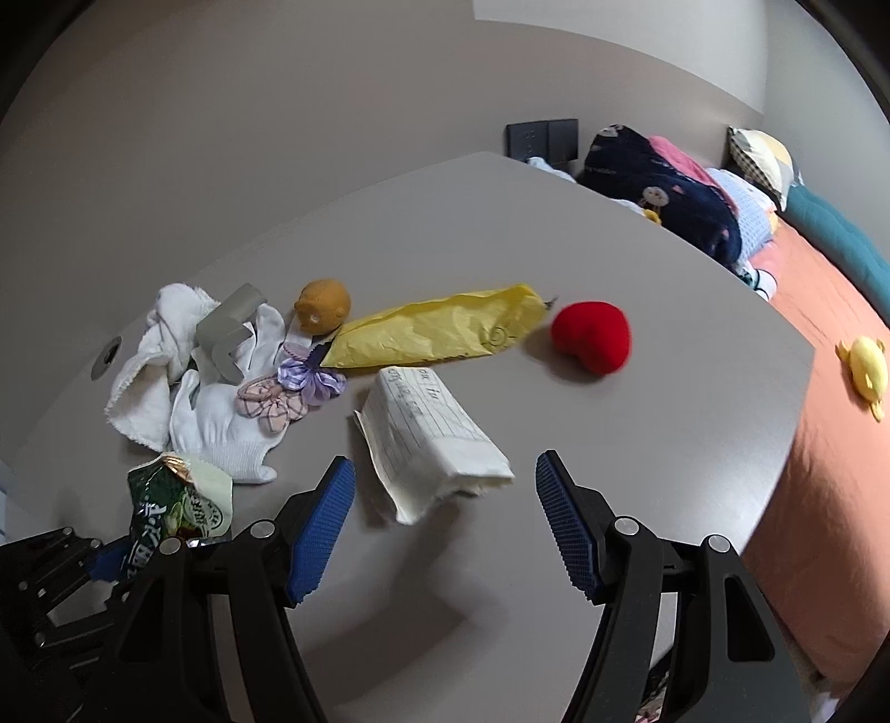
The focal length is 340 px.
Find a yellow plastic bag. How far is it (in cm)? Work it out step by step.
Position in the image: (445, 334)
Edges: (330, 347), (547, 312)
Apparent span = sqrt((547 - 330)**2 + (347 - 312)**2) = 220 px
Real span ~ 12.2 cm
Depth = focal length * real span / apparent span = 340 * 12.2 / 220 = 18.9 cm
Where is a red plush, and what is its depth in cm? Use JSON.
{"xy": [593, 337], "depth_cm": 17.2}
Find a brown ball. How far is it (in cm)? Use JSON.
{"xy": [323, 306], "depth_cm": 20.4}
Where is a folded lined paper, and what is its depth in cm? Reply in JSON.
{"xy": [429, 440], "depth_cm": 13.4}
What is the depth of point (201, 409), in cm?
17.5
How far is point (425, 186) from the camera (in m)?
0.361
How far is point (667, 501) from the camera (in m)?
0.135
